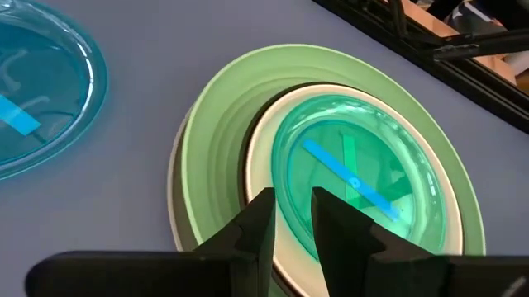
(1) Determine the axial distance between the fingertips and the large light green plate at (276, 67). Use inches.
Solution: ~5.9 in.
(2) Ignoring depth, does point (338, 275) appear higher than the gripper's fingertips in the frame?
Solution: No.
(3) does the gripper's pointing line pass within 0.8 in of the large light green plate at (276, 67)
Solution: No.
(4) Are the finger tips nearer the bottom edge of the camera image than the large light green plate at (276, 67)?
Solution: Yes.
